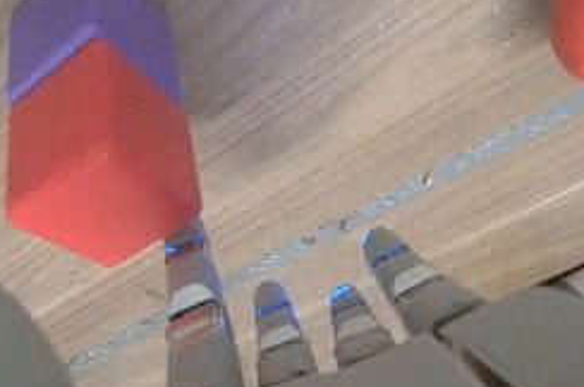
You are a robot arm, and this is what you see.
the red block at (101, 156) aperture needed	6 cm.
3D distance between the purple block at (92, 34) and the red block at (101, 156)	4 cm.
